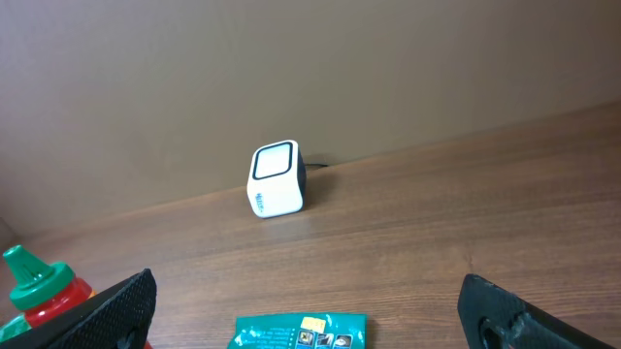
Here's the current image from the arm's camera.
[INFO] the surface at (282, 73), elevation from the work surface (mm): 199
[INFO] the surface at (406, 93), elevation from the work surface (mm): 104
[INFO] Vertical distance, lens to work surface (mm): 257
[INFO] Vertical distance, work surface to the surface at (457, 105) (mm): 59
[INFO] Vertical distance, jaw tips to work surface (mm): 189
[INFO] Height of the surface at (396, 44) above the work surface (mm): 188
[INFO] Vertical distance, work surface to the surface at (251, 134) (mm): 106
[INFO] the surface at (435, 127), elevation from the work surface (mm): 29
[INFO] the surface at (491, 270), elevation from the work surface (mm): 0
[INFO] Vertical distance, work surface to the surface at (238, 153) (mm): 73
